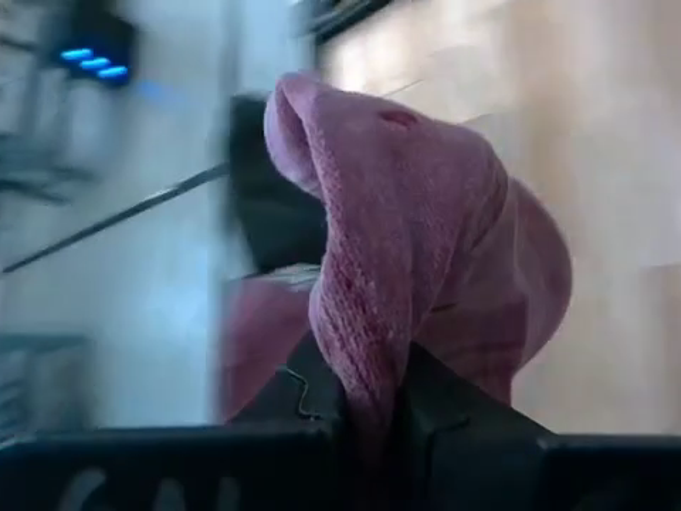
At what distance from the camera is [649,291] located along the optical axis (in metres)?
0.362

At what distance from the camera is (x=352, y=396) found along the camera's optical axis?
0.075m

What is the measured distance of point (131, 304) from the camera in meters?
2.379

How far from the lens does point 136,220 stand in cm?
251.8

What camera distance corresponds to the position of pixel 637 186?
382 millimetres

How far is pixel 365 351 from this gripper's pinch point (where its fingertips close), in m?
0.033

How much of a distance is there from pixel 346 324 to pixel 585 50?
46.6 cm

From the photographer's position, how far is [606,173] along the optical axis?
15.72 inches

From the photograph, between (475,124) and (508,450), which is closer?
(508,450)

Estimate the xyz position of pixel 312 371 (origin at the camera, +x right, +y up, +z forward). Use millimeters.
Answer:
(-5, -19, 76)

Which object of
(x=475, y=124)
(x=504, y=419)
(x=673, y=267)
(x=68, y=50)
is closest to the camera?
(x=504, y=419)

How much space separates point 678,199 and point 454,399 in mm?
391

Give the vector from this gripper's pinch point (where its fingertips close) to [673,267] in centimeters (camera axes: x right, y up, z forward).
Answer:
(24.7, 1.1, 24.6)

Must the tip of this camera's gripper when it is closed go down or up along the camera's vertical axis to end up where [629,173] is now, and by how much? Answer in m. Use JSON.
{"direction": "up", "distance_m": 0.088}

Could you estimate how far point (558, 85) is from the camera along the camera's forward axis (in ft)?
1.448

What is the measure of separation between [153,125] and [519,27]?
2499 mm

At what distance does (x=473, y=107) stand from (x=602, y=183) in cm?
15.8

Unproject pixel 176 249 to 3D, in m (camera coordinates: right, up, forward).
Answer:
(-0.810, 0.032, 2.236)

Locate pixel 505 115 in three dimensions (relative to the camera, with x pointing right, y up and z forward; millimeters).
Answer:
(166, 141, 468)

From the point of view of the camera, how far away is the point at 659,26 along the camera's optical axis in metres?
0.400

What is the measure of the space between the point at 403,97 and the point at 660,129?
0.876 ft

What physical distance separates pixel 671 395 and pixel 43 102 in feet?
11.521

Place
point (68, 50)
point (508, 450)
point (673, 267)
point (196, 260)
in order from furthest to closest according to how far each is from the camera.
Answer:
point (68, 50), point (196, 260), point (673, 267), point (508, 450)

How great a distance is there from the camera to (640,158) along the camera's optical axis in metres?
0.386

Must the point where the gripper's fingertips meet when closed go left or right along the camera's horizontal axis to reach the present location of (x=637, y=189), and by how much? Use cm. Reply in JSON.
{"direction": "right", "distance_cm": 23.7}

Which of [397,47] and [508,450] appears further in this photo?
[397,47]

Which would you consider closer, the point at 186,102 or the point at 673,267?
the point at 673,267
